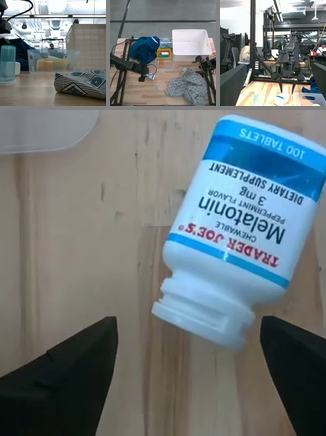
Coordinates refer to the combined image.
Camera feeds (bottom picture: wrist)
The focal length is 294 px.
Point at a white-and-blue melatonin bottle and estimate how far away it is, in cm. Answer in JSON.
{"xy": [242, 233], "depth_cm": 10.3}
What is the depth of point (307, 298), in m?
0.14
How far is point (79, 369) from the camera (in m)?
0.07
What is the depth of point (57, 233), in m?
0.14
